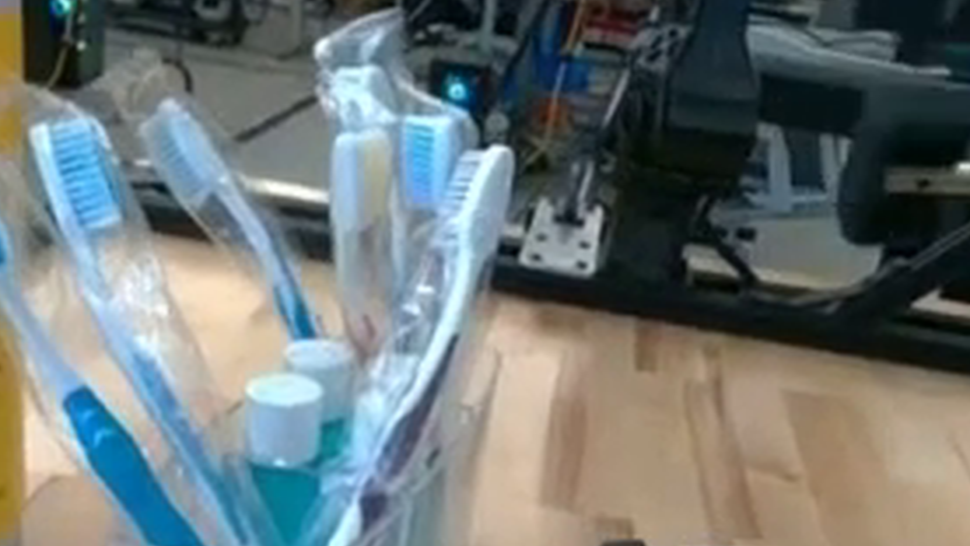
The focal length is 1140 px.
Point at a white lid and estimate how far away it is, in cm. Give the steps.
Position in the image: (285, 397)
Edges: (283, 376), (283, 463)
Span in pixels = 463 - 376 = 87 px
True span: about 2.7 cm
Depth = focal length * true span / span in pixels = 1140 * 2.7 / 87 = 35.4 cm
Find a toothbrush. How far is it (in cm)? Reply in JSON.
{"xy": [183, 155], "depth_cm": 36.8}
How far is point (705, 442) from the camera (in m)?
0.621
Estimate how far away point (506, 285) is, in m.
0.786
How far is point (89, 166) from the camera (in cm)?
31.6
